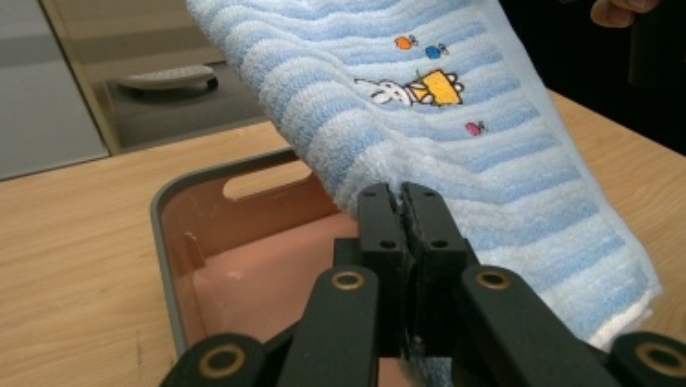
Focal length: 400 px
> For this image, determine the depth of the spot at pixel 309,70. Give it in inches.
5.8 in.
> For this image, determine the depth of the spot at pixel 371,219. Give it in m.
0.091 m.
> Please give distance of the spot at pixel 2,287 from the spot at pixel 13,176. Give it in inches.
46.7 in.
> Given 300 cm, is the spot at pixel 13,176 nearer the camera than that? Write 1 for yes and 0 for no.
1
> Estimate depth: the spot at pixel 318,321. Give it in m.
0.060 m.
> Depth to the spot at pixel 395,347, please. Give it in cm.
8.2 cm.
